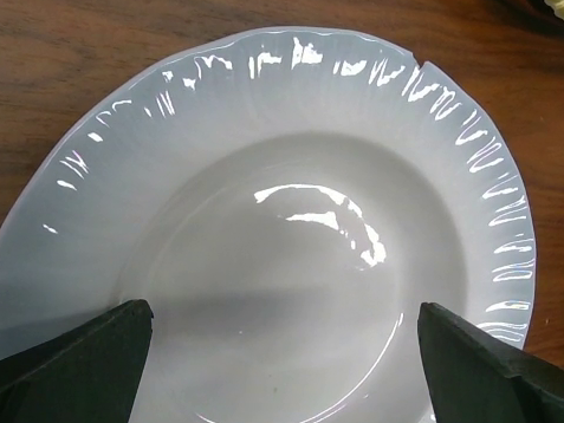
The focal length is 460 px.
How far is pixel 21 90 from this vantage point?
15.2cm

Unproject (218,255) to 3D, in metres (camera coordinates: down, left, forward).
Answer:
(0.017, 0.024, 0.176)

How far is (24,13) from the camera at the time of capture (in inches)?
5.86

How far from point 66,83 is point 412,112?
11.6 centimetres

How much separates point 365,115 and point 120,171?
8.2 centimetres

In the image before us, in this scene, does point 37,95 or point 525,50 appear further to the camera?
point 525,50

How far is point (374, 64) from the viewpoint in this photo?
15.1 cm

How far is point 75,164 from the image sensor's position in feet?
0.40

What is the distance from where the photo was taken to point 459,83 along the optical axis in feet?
0.71

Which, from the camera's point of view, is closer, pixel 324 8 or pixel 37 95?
pixel 37 95

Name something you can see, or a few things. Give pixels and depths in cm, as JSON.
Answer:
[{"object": "white plate", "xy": [279, 279], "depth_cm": 18.7}]

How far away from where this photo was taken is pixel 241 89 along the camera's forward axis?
0.14 metres

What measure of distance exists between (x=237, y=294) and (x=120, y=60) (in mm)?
94

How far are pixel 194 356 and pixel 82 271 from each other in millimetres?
67

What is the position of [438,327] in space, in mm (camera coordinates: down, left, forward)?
(32, -43, 122)

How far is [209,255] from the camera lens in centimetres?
17.5

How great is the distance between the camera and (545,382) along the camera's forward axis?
0.08 meters

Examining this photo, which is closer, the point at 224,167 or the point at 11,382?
the point at 11,382
